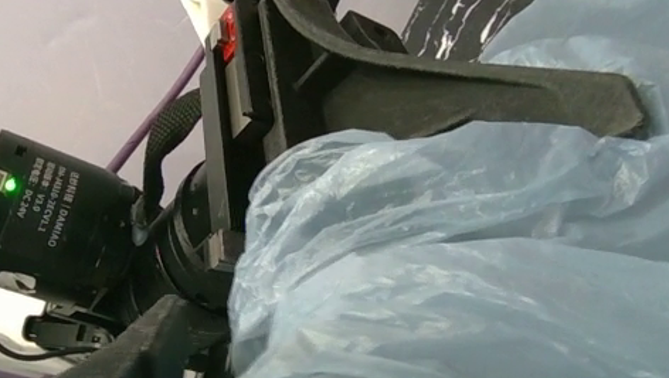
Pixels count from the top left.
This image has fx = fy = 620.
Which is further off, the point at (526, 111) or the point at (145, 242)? the point at (145, 242)
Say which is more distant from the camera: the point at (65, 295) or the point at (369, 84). the point at (65, 295)
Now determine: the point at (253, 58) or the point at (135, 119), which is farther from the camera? the point at (135, 119)
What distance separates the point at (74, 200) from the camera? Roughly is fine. 211 millimeters
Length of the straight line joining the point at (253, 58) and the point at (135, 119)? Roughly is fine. 540 millimeters
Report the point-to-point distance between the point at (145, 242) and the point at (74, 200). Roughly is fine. 32 millimeters
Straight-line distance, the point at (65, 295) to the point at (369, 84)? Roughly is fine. 134 millimeters
